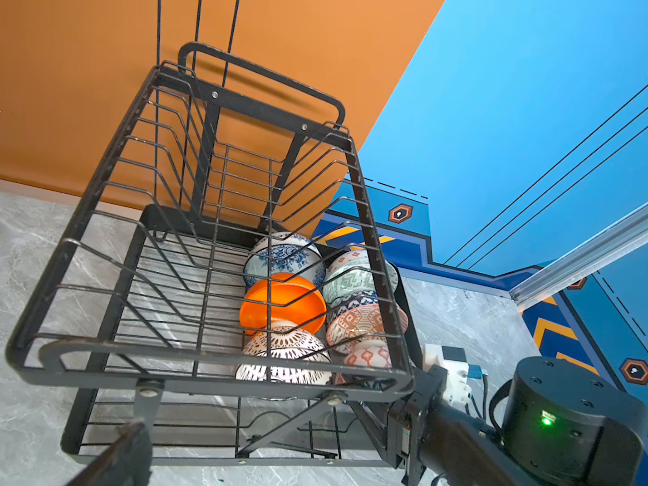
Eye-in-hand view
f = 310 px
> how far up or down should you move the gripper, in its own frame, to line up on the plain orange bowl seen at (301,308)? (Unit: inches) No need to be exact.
It's 5 in down.
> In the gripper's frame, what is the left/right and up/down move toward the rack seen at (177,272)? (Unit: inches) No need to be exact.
Move 7 in left and 5 in down.
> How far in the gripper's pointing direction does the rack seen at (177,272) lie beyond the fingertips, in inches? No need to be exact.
That'd be 13 in.
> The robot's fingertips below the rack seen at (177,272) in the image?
Yes.
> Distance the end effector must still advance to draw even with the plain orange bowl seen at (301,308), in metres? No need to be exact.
About 0.27 m.
